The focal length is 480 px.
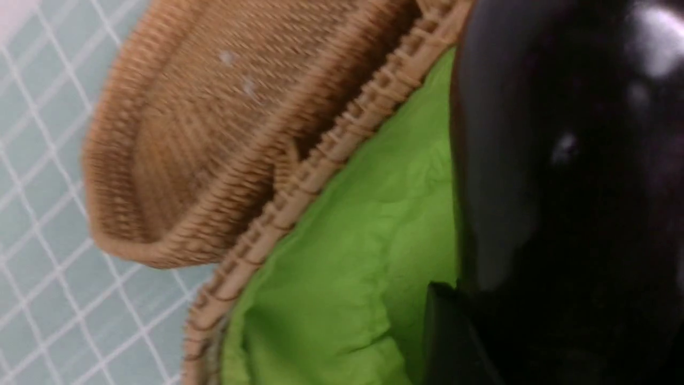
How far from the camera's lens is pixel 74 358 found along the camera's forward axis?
35.0 centimetres

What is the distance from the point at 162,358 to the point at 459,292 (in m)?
0.276

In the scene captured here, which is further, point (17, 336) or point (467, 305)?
point (17, 336)

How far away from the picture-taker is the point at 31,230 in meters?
0.372

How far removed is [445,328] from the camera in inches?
3.60

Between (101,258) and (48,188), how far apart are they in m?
0.077

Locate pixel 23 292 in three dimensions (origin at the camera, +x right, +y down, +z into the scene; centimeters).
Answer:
(-24.8, 7.2, 37.3)

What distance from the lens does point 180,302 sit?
1.030 ft

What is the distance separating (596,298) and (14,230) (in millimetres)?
428

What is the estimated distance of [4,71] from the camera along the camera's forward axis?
1.292 feet

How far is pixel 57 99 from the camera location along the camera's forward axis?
0.369 m

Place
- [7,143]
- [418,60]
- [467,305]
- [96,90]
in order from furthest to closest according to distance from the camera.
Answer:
[7,143]
[96,90]
[418,60]
[467,305]

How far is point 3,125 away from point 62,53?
84 millimetres

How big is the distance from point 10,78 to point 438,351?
0.436 meters

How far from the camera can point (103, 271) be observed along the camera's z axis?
0.342 metres

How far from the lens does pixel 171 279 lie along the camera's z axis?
317mm

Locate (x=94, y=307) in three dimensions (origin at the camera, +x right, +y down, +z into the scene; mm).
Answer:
(-178, 77, 344)

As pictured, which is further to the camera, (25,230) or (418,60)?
(25,230)

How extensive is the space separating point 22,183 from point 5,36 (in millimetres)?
123

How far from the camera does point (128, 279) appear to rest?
1.089 feet

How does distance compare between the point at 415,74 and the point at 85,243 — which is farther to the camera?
the point at 85,243

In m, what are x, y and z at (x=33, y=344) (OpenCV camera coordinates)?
(-0.236, 0.110, 0.367)

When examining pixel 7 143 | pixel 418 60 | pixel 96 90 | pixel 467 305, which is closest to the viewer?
pixel 467 305
